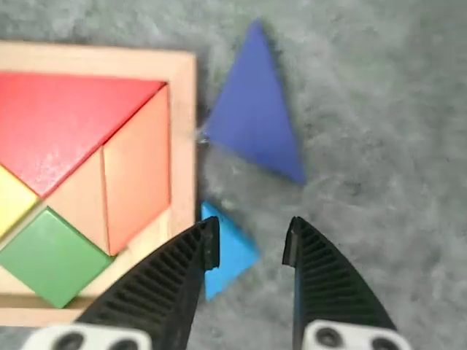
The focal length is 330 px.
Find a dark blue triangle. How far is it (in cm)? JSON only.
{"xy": [249, 123], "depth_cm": 13.6}
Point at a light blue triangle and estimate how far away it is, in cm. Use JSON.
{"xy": [238, 253], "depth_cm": 15.0}
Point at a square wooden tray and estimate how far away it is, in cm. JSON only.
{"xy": [174, 67], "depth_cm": 12.4}
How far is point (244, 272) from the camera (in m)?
0.16
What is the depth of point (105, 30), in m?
0.13
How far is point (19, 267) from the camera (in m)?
0.15
